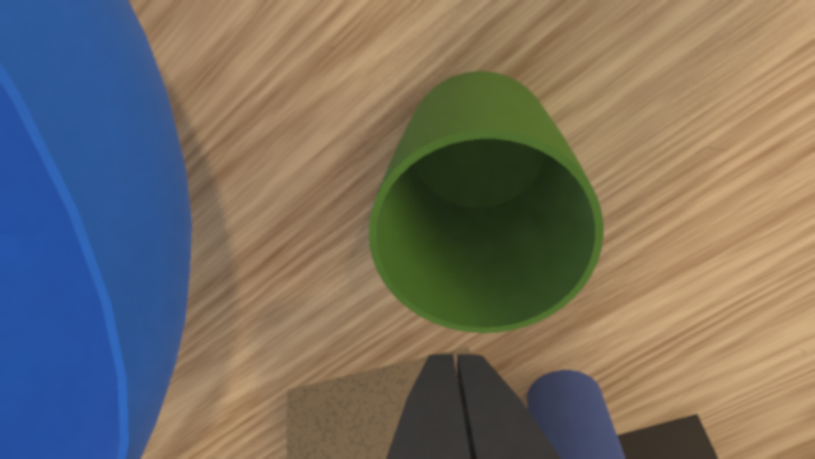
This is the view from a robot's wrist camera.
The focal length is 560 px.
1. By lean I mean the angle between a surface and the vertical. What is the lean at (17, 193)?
90°
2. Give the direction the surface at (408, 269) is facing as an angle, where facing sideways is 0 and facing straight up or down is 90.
2°
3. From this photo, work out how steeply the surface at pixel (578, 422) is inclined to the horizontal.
87°
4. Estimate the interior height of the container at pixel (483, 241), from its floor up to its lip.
0.063 meters
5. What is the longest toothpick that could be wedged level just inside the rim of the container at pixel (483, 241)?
0.051 meters
